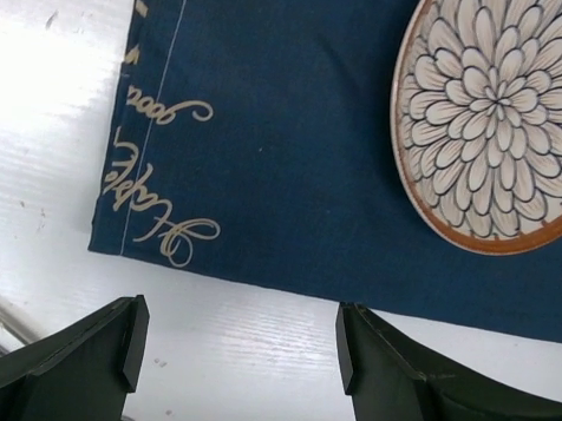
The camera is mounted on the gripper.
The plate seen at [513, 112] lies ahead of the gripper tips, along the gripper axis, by 8.1 inches.
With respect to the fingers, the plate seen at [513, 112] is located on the right.
